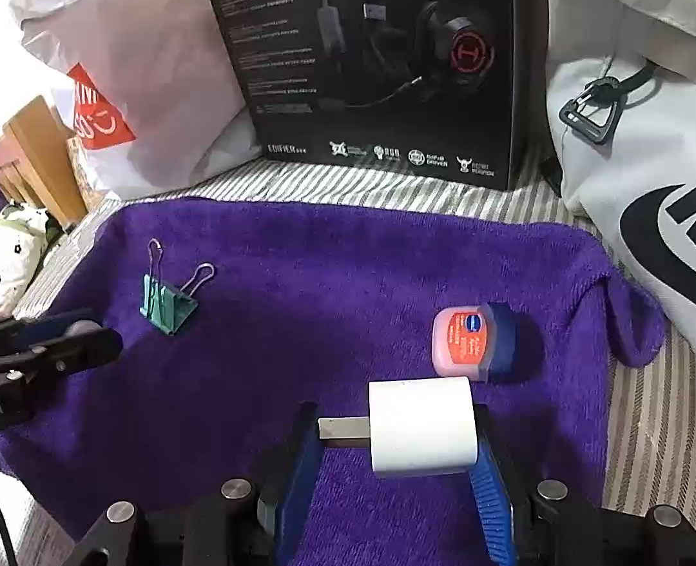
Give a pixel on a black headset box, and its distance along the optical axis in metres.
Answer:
[374,23], 0.199 metres

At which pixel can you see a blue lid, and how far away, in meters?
(502, 341), 0.151 meters

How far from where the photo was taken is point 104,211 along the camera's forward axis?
0.38 m

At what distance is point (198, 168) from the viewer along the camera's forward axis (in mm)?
326

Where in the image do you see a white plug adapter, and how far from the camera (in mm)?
(424,427), 95 mm

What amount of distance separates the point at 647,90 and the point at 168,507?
30.4cm

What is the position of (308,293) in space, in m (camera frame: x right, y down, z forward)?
(-0.022, 0.006, 0.217)

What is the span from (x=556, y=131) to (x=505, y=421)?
0.537ft

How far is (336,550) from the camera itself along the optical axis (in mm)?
129

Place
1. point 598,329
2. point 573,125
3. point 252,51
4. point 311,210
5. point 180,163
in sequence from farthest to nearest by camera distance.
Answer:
point 180,163 → point 252,51 → point 311,210 → point 573,125 → point 598,329

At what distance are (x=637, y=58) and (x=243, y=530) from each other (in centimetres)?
23.8

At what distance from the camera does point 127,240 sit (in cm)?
27.4

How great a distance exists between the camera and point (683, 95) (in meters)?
0.12

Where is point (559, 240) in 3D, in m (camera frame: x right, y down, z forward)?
(0.095, -0.021, 0.160)

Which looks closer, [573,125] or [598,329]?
[598,329]

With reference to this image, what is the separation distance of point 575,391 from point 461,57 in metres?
0.18

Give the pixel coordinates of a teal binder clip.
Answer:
(167, 301)

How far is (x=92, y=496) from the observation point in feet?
0.53

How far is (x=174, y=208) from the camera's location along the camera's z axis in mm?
258

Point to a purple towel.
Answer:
(321,294)

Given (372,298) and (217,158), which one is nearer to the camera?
(372,298)

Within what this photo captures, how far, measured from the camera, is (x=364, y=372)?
0.18 metres

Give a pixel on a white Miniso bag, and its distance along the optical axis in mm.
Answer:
(103, 67), 211 mm
